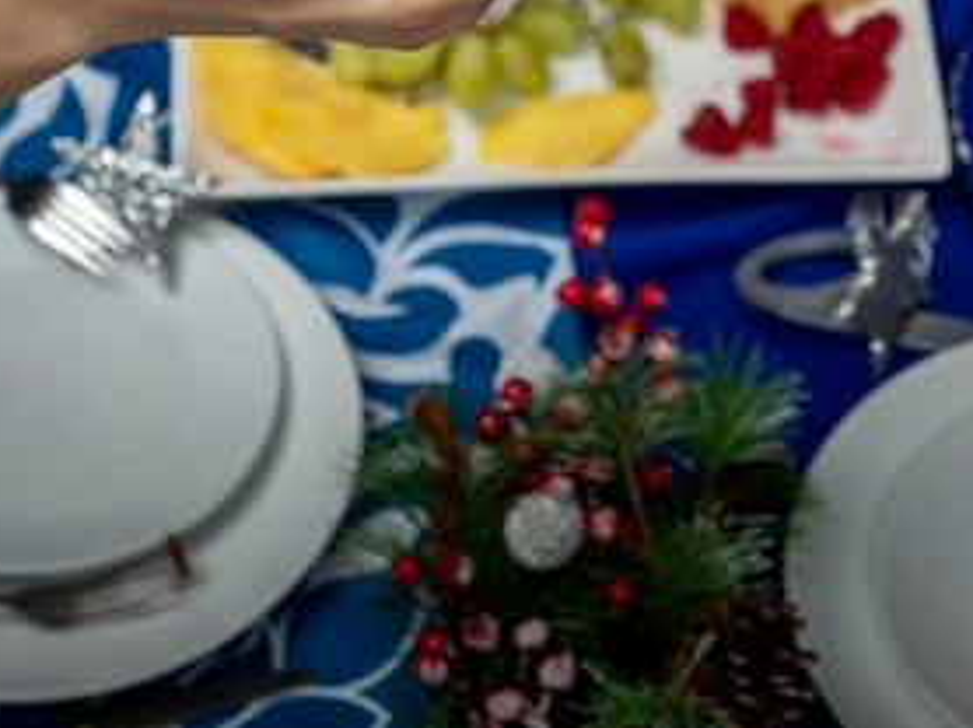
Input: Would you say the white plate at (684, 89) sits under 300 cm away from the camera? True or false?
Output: true
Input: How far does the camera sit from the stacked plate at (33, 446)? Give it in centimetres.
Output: 136.2 cm
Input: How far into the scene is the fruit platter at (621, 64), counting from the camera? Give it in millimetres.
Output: 1514 mm
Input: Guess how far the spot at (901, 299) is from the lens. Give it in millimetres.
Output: 1430 mm
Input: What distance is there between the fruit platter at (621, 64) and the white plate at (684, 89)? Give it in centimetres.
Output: 3.2 cm
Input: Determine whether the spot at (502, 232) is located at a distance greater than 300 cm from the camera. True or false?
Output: false
